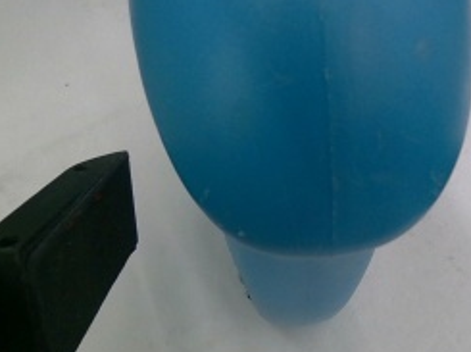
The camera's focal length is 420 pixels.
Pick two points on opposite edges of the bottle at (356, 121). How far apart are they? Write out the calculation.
Real size ≈ 4.3 cm
Edges: (154, 121), (466, 121)
Size in the image = 466 - 154 = 312 px
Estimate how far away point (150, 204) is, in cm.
21.3
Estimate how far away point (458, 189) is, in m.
0.21
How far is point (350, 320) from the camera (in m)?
0.19
